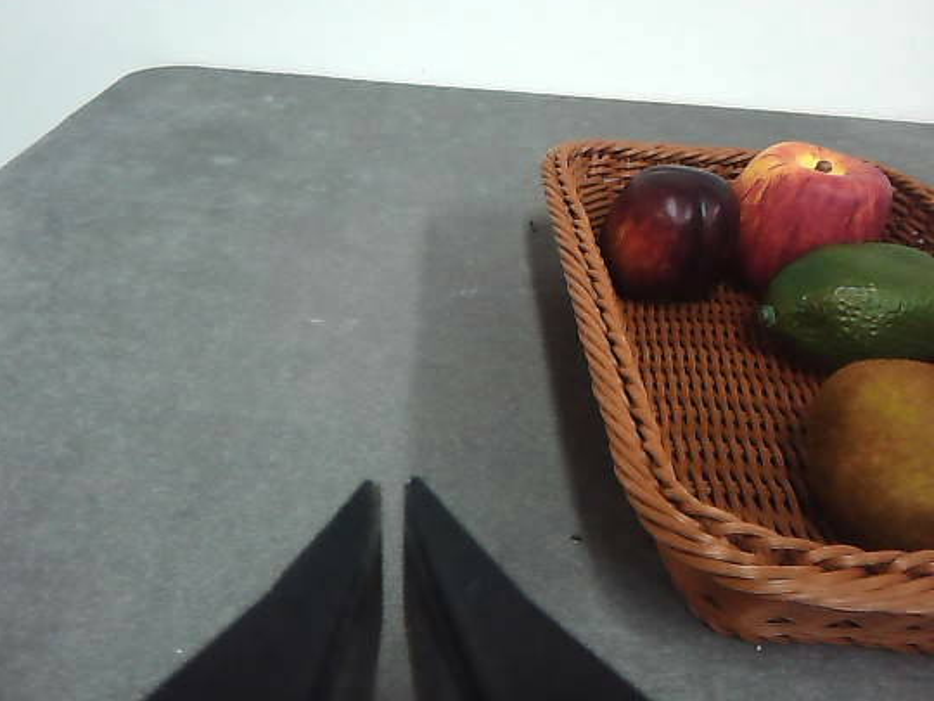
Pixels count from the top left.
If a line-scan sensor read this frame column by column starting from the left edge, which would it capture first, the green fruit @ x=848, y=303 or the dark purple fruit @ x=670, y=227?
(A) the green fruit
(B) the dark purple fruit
B
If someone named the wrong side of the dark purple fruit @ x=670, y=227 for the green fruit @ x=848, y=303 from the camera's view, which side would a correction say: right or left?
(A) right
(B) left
A
